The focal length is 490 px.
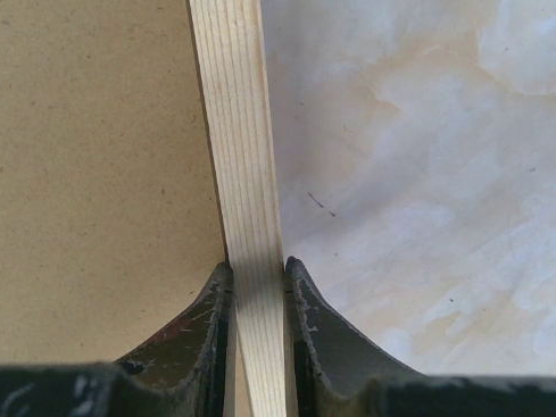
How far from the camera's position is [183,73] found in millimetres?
127

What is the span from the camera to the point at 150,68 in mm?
126

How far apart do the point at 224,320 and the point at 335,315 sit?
0.074 feet

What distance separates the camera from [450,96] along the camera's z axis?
0.14m

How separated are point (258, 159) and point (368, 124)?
35 mm

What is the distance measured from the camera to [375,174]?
15.1 cm

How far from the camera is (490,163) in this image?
153 mm

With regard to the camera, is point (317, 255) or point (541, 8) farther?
point (317, 255)

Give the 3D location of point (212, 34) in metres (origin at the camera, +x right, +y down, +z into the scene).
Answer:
(-0.016, -0.042, 0.118)

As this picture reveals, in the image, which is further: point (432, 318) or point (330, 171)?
point (432, 318)

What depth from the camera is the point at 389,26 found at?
0.13 meters

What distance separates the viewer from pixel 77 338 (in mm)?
164

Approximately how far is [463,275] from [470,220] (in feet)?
0.07

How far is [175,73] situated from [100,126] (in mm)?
25

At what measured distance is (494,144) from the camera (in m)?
0.15

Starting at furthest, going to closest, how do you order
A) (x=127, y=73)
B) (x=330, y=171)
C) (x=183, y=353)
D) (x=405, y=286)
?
(x=405, y=286), (x=330, y=171), (x=127, y=73), (x=183, y=353)

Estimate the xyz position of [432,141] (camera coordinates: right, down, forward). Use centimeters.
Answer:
(4.6, -2.0, 14.7)

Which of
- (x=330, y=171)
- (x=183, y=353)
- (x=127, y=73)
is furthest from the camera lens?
(x=330, y=171)

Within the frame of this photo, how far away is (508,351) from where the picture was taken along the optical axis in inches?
7.71

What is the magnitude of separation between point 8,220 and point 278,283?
0.269 ft

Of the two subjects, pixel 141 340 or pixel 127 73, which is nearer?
pixel 127 73

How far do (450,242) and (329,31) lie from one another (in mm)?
83

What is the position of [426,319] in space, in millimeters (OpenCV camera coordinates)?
(55, 41, 183)
